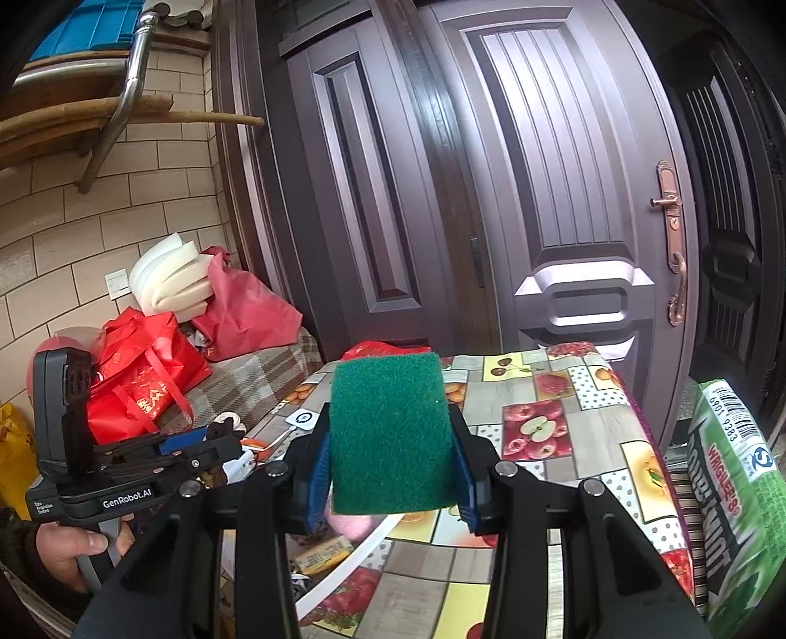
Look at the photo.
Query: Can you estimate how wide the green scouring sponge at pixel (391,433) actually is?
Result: About 4.0 cm.
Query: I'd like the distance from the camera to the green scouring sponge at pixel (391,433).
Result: About 9.4 cm.
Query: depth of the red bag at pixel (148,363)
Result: About 54.3 cm.
